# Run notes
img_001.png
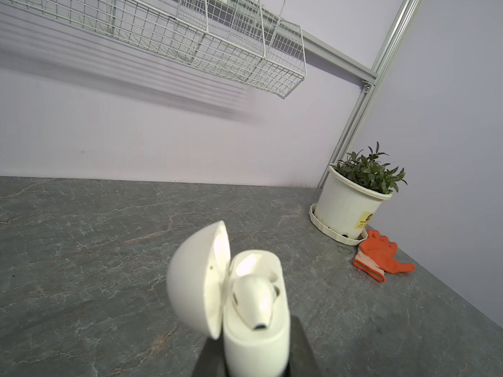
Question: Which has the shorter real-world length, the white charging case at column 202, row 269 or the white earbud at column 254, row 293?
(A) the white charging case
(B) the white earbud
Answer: B

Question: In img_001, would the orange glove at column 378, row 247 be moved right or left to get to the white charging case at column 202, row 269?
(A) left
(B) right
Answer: A

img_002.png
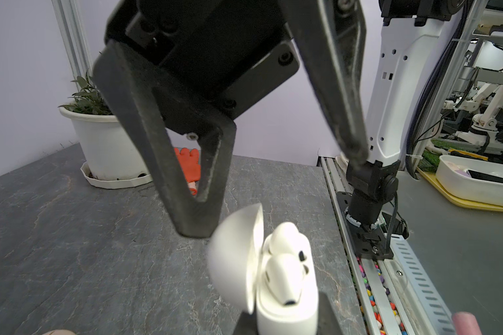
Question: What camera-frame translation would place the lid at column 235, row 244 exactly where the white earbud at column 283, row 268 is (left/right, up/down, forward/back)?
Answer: 1.6cm right, 0.6cm down, 0.4cm back

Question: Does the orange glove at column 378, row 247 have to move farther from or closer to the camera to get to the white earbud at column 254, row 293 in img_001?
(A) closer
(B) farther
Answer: A

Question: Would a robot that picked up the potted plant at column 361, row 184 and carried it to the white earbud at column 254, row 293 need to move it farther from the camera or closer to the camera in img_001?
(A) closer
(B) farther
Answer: A

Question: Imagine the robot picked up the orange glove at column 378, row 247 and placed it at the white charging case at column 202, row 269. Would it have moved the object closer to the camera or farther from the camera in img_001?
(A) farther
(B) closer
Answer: B

